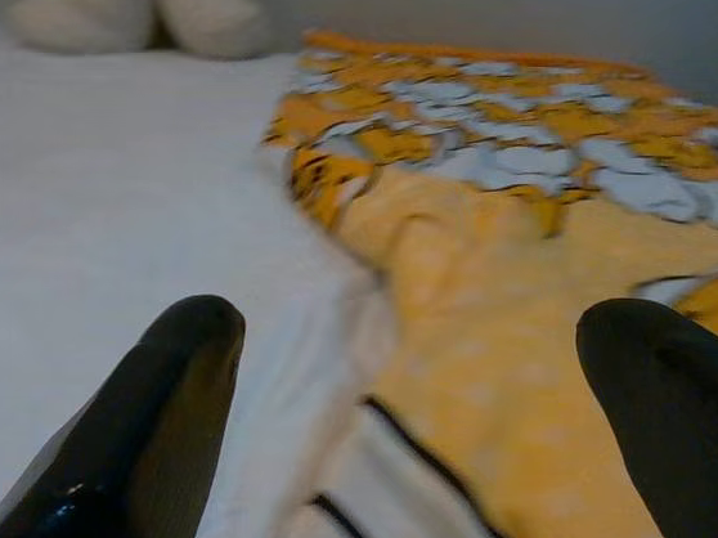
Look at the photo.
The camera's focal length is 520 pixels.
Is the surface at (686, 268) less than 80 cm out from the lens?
Yes.
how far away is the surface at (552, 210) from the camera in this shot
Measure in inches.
17.9 in.
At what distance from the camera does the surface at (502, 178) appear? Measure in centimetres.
51.2 cm.
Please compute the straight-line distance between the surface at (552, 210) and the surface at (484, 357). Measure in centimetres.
26.5 cm.
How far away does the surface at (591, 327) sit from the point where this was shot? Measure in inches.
3.8 in.
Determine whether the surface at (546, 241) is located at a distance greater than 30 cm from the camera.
Yes.
